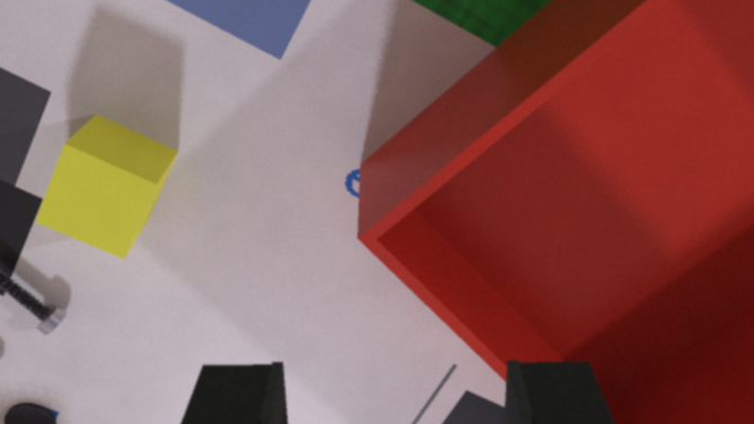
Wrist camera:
From the gripper's perspective, how far above or below its aim is the coin (inches)? Round it. Number only. Count down as positive.
+5

Before grasping the block, what lateral and vertical alignment move is needed (inches)? Round it. Number only. Count left and down as positive.
+4, +0

Left/right offset of the coin with respect to the end effector (inches)? Round it. Number only. Count left as positive.
+6

How far ahead of the fingertips is the block, measured along the gripper's pointing direction (inches)? Round it. Number only.
4

With 3 inches more along my pointing direction, would I still be short of the bin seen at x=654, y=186? True or false?
True

Estimate the left/right move needed to align the gripper with the bolt. Use inches. Round it. Number only. Use signs: + is left.
+5

Could you estimate how far the coin is from the camera (inches)? Round it. Number only.
12

How far left or right of the fingertips is the bin (inches)? Round it. Number only. Positive means left.
-4

